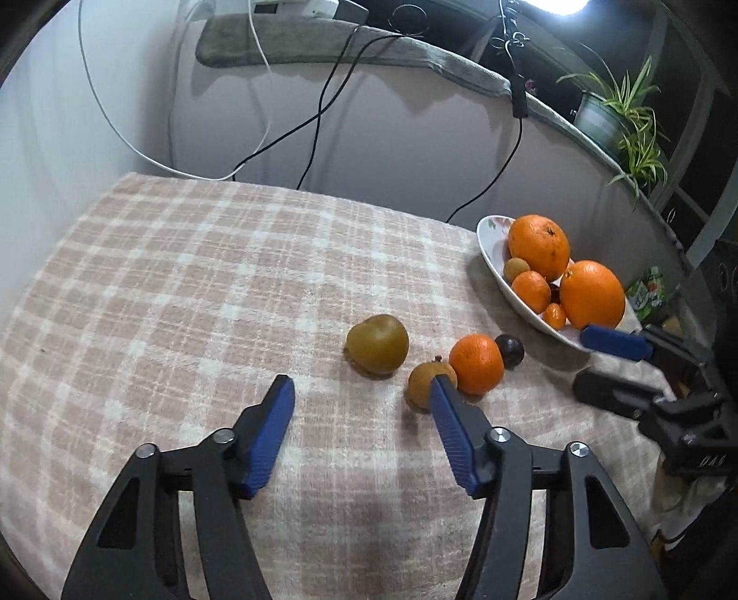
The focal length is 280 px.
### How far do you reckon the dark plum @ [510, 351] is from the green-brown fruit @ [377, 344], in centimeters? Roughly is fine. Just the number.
10

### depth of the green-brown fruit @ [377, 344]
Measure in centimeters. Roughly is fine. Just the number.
14

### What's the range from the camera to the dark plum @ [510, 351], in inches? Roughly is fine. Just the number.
7

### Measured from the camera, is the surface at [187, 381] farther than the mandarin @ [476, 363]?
no

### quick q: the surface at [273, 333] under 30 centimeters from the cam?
yes

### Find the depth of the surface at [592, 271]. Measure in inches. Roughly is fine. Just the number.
7

